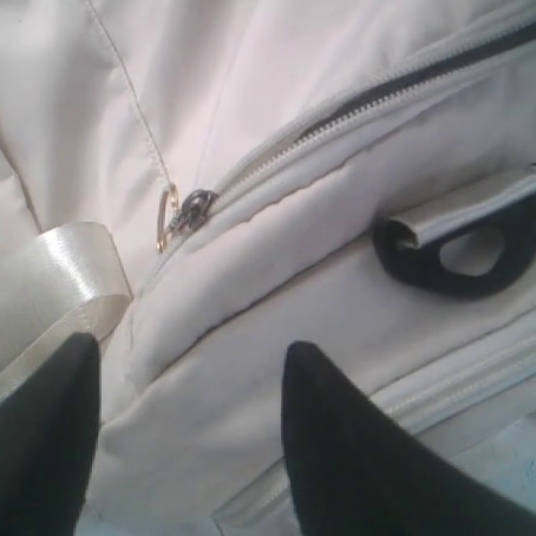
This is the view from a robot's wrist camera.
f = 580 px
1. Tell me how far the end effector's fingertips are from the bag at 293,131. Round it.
7 centimeters
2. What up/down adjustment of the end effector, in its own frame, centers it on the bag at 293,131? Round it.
4 centimeters up
